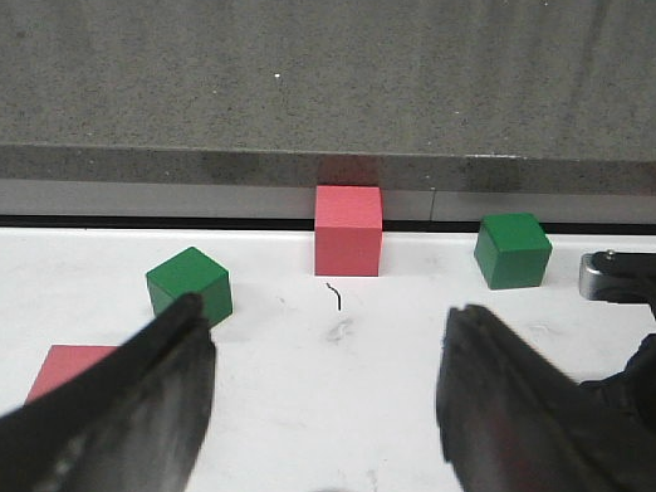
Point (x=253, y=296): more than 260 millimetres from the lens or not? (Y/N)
Y
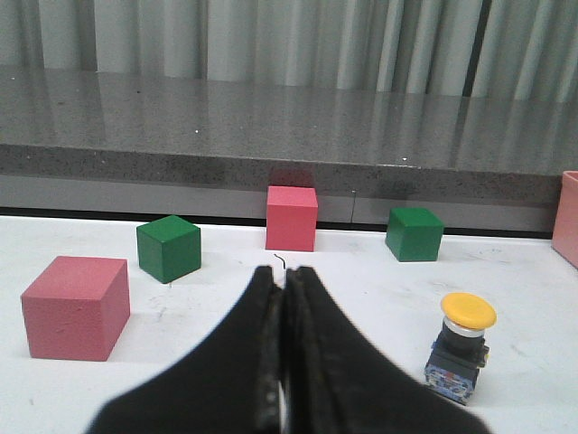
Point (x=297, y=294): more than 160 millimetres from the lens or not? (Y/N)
N
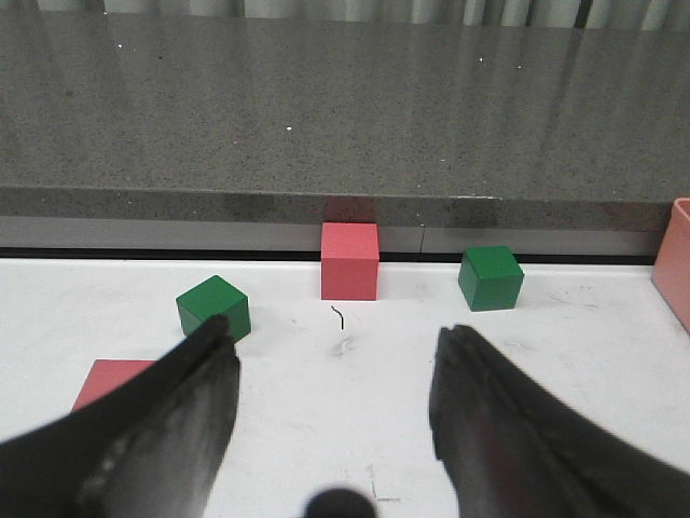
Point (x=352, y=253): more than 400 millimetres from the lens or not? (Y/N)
Y
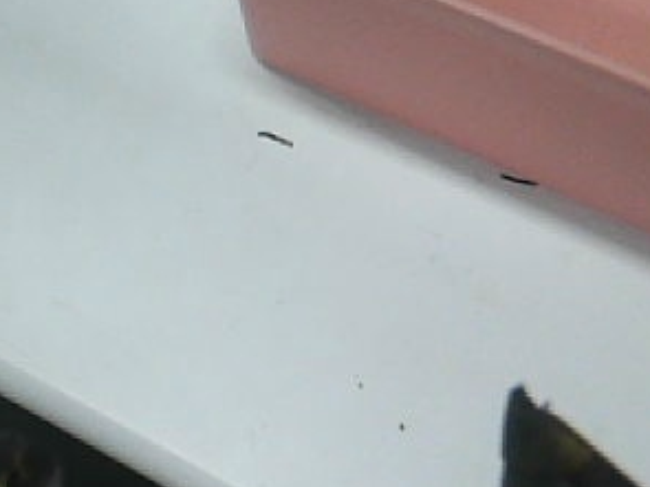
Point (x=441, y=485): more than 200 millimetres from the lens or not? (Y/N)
Y
